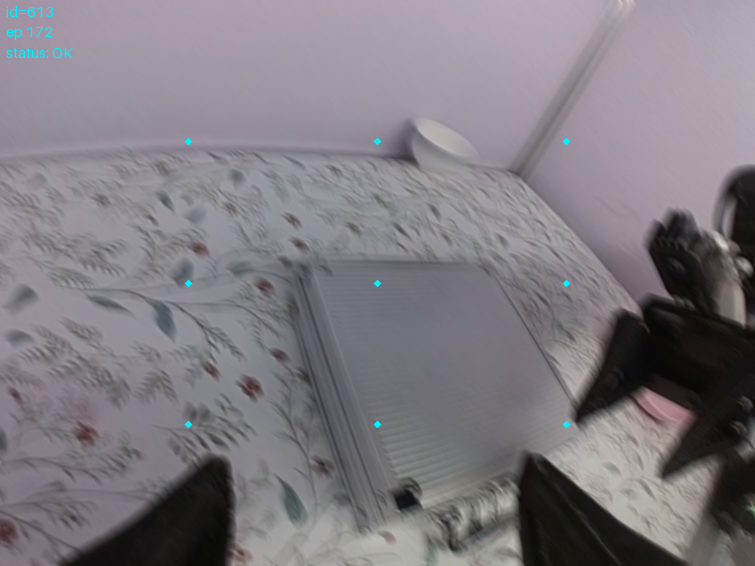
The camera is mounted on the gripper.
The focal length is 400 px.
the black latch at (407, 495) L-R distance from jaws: right: 1.9 centimetres
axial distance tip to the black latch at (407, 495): 7.0 centimetres
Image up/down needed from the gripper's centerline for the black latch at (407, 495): down
